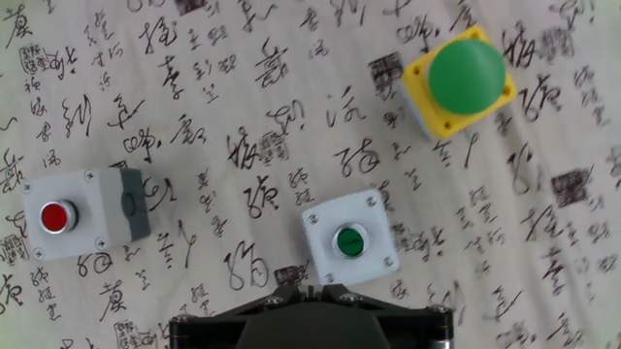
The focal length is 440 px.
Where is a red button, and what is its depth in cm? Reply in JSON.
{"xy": [83, 218], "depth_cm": 38.3}
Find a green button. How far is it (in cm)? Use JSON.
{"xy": [350, 240], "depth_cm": 36.5}
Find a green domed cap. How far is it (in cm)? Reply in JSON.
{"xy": [461, 79], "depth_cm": 34.9}
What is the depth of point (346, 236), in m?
0.365
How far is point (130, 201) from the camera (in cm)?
43.0
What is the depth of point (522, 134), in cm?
42.8
